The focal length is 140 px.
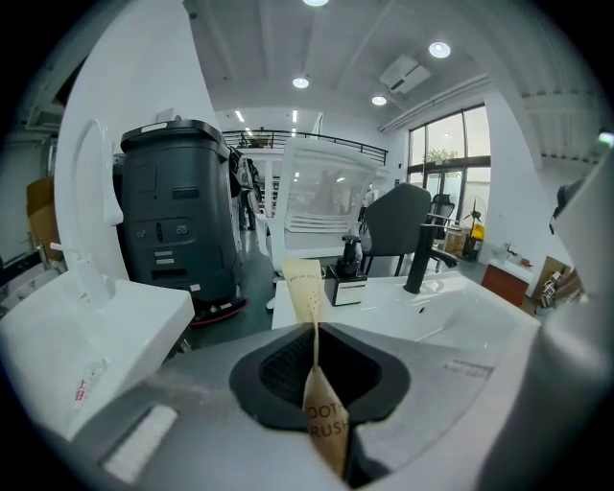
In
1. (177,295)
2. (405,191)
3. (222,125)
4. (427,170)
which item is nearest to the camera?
(177,295)

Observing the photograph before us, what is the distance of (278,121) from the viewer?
15.150 ft

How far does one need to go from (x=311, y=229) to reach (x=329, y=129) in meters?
6.025

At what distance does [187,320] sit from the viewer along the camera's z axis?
8.07 inches

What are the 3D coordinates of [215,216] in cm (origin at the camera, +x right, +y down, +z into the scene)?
(-44.8, -15.3, 61.4)

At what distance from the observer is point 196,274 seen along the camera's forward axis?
1.943 feet

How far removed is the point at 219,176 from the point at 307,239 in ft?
1.790

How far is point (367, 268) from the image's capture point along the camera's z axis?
49.30 inches

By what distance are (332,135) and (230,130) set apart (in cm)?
424.5

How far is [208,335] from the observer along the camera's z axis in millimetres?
595

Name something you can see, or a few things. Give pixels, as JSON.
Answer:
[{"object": "paper-wrapped toothbrush packet", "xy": [306, 289]}]

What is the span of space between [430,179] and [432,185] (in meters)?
0.216

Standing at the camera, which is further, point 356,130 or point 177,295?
point 356,130

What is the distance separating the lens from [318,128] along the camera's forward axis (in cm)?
463.6

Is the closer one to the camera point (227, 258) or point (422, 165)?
point (227, 258)

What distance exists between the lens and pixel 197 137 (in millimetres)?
443

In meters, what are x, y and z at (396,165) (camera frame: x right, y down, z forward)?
(3.325, -3.152, 4.575)

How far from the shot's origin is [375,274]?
4.694 ft
